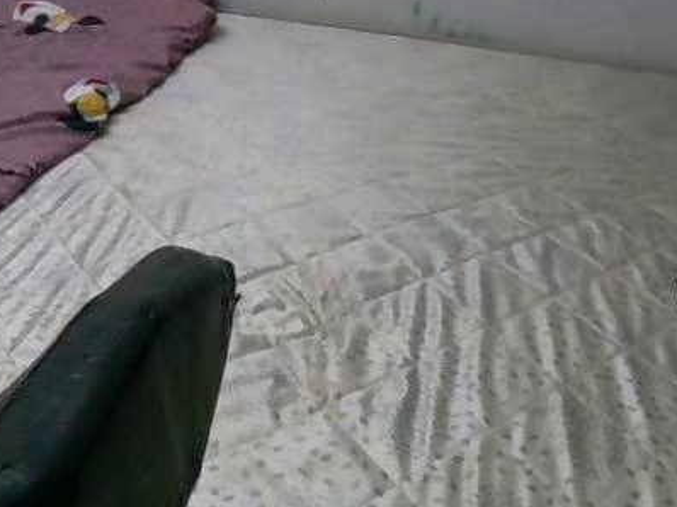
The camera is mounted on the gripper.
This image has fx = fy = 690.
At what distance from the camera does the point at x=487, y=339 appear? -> The point at x=487, y=339 sits about 64.0cm away.
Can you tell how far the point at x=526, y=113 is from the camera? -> 106.2cm, roughly.
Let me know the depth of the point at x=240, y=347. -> 62.1cm from the camera.
